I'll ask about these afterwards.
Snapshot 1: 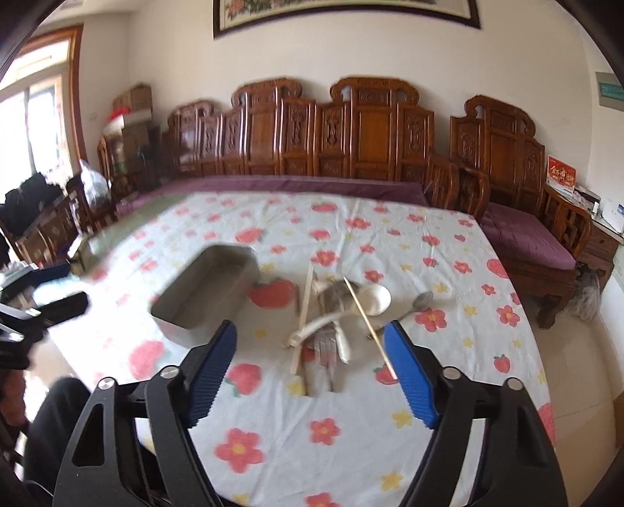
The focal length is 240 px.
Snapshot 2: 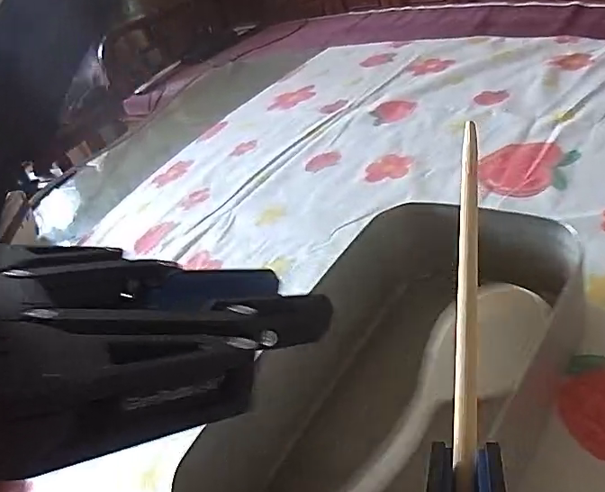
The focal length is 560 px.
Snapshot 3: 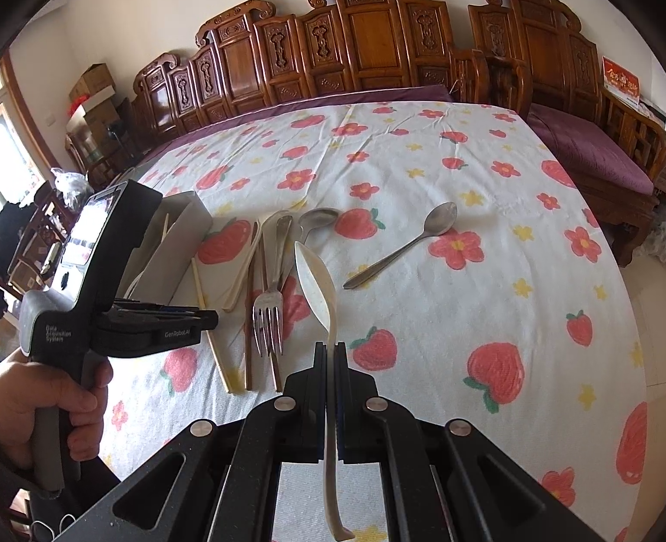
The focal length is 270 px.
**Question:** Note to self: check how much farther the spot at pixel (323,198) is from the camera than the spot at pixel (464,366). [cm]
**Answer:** about 16 cm

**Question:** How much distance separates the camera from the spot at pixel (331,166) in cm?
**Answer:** about 38 cm

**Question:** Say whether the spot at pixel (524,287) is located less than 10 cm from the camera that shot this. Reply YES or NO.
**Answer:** NO

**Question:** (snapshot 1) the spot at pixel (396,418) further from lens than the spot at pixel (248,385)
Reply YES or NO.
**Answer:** NO

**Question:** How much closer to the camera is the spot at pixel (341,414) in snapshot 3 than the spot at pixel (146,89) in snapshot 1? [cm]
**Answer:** 130 cm

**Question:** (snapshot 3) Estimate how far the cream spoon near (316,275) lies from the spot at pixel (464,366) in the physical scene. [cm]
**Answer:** about 13 cm

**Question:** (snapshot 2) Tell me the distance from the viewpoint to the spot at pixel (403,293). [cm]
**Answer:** about 33 cm

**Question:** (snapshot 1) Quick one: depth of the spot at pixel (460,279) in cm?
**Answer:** about 42 cm

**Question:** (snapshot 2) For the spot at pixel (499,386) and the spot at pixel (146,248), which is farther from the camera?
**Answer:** the spot at pixel (146,248)

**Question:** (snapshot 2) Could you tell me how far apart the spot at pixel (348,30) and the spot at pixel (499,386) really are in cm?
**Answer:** about 132 cm

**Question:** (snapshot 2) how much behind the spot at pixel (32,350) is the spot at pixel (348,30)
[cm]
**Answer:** about 127 cm

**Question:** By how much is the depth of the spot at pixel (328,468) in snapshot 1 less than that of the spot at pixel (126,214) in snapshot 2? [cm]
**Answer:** 44 cm

